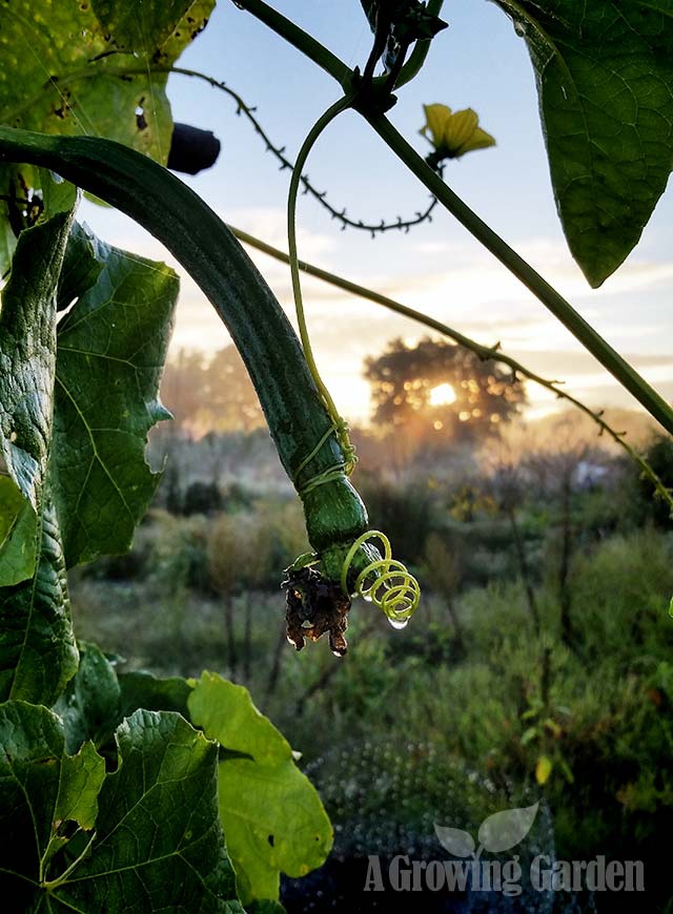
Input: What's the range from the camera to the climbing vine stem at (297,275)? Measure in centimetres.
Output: 75.9 centimetres
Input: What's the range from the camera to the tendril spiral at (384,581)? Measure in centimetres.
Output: 69.7 centimetres
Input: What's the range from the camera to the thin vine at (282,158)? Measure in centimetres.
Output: 104.7 centimetres
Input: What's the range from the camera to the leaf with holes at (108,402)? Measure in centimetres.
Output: 96.0 centimetres
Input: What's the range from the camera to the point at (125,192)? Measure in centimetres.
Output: 76.4 centimetres
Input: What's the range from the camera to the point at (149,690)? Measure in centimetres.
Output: 106.8 centimetres
